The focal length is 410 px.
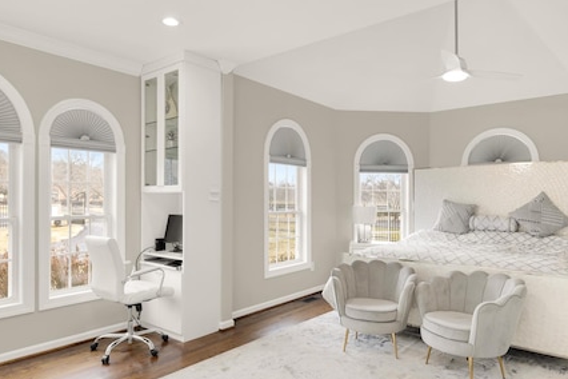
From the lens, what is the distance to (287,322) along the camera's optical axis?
4.59 meters

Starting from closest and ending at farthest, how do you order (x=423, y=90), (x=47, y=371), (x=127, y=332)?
(x=47, y=371)
(x=127, y=332)
(x=423, y=90)

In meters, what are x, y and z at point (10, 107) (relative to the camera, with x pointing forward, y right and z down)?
(3.50, -2.32, -0.69)

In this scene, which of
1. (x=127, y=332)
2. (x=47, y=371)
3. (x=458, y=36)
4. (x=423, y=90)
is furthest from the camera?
(x=423, y=90)

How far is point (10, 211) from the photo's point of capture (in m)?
3.58

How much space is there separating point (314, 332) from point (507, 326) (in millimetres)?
1818

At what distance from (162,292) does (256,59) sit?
252 cm

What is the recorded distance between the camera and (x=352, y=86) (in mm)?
6047

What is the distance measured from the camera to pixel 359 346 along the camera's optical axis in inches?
150

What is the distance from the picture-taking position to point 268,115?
524 cm

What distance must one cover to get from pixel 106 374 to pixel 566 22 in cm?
560

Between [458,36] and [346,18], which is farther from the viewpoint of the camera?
[458,36]

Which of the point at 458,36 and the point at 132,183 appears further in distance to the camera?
the point at 458,36

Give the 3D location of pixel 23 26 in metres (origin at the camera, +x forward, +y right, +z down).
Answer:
(3.45, -2.16, -1.35)

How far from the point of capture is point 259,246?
5.10 m

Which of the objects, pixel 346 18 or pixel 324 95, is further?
pixel 324 95

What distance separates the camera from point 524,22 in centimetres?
475

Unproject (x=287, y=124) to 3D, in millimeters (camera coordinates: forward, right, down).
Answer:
(5499, 44, -849)

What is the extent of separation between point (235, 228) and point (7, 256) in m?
2.22

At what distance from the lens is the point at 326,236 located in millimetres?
6178

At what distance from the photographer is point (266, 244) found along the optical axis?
5.18 metres

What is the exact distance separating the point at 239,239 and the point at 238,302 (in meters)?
0.74

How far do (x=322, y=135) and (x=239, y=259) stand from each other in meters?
2.37
